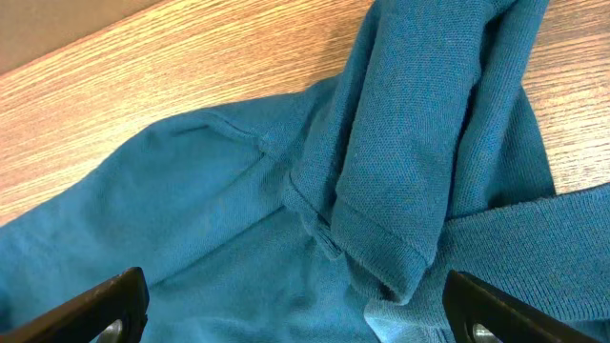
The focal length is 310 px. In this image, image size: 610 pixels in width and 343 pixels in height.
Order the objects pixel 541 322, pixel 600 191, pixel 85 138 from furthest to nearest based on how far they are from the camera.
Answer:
pixel 85 138 → pixel 600 191 → pixel 541 322

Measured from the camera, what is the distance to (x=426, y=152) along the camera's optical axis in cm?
13.5

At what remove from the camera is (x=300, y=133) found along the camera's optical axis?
0.19 metres

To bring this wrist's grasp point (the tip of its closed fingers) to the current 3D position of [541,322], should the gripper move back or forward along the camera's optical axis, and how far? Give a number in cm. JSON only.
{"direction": "back", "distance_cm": 3.3}

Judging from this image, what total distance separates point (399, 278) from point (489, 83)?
3.74 inches

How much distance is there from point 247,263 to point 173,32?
0.579 ft

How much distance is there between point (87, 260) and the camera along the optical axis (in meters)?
0.25

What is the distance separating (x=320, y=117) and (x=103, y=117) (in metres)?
0.18

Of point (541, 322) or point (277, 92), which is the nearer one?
point (541, 322)

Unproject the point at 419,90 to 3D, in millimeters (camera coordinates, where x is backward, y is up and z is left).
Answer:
(-135, 35, -52)

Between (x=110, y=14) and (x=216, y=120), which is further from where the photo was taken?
(x=110, y=14)

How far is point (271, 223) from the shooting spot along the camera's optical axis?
0.691ft

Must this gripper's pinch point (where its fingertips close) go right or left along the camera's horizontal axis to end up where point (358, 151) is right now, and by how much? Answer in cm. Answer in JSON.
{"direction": "right", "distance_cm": 2.6}

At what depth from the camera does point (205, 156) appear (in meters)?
0.22

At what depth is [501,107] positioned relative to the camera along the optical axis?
134 millimetres

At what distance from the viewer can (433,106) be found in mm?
135

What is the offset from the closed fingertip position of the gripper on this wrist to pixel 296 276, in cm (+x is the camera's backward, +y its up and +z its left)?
(-11.2, -3.6, 0.3)

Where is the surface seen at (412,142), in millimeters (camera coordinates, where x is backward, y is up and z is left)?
(-135, 12, -48)

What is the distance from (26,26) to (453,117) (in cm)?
28.6

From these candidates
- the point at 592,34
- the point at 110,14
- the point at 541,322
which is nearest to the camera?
the point at 541,322

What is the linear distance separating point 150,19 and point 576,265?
0.949 ft

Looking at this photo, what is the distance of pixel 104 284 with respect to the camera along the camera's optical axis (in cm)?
7.7

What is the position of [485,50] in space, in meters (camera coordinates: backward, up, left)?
(-0.145, 0.056, -0.087)

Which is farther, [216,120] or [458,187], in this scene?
[216,120]

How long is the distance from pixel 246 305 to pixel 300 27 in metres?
0.19

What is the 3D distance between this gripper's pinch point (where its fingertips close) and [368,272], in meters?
0.06

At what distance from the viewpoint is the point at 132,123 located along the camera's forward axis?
237 millimetres
